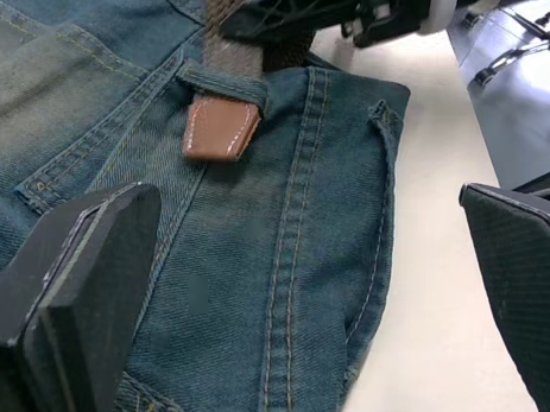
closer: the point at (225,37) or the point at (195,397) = point at (195,397)
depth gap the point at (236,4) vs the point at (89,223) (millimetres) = 170
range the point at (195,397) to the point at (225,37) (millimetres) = 177
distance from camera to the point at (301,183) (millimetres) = 225
